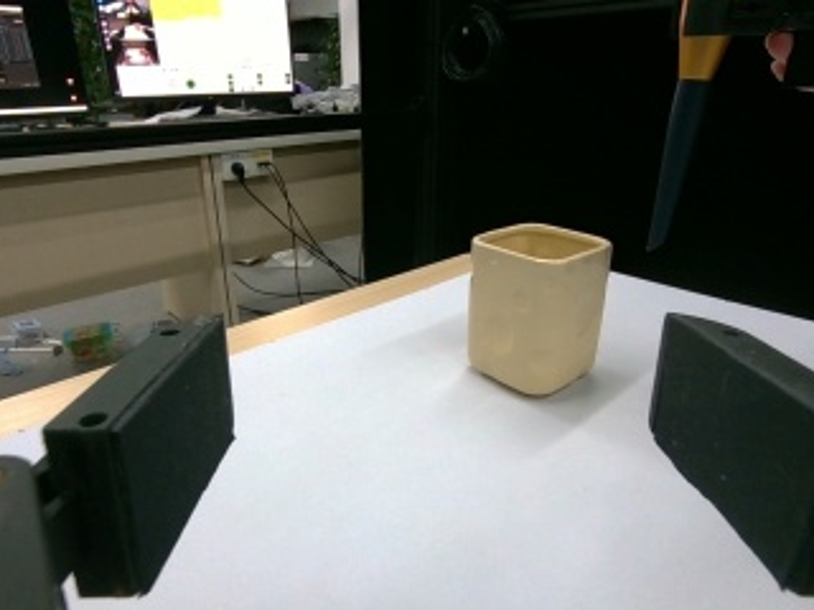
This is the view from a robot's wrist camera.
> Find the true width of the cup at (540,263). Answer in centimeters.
10.0 centimeters or so.
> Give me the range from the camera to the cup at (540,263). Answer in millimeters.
I'd estimate 368 millimeters.
